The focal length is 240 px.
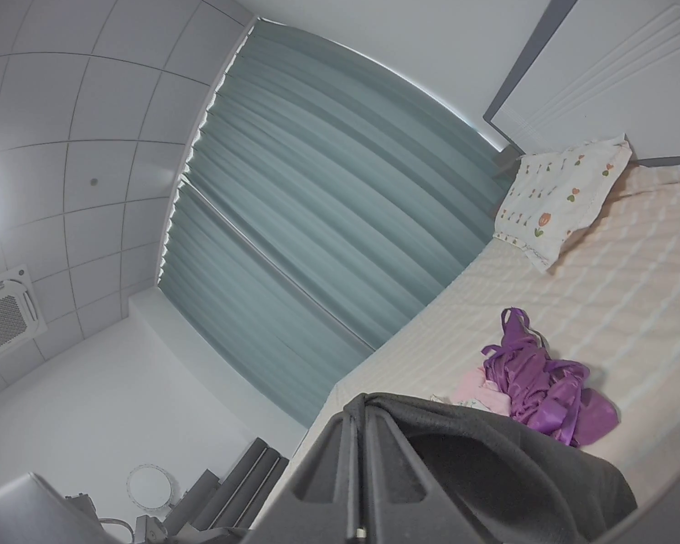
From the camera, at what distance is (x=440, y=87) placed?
1.053 metres

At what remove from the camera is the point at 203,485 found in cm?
152.1

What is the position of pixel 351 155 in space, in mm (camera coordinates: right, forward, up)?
(73, 1552, 808)

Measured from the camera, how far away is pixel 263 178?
182.1cm

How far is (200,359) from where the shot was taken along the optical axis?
8.312 feet

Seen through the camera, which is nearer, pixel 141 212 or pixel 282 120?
pixel 282 120

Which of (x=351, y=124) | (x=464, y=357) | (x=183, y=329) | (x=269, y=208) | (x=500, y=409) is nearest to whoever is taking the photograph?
(x=500, y=409)

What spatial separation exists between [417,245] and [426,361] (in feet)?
3.106

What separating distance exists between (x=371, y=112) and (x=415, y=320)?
1381mm

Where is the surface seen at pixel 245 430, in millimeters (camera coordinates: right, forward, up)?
(-1131, 2300, -1817)

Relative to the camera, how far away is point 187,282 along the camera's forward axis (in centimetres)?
256.5

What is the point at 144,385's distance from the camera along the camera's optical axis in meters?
2.108

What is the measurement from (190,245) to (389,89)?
2.380m

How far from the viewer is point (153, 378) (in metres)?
2.225

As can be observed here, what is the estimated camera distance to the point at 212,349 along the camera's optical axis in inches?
106.78

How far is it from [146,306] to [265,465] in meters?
2.421

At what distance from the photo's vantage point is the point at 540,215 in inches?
22.40

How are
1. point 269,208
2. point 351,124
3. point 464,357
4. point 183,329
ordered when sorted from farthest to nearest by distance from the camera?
point 183,329 > point 269,208 > point 351,124 > point 464,357

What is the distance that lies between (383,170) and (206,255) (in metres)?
1.926

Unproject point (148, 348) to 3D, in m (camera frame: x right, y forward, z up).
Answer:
(-2.437, 2.418, -0.916)

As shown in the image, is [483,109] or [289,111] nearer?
[483,109]

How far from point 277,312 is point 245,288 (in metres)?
0.405

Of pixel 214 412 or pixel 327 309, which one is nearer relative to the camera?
pixel 327 309
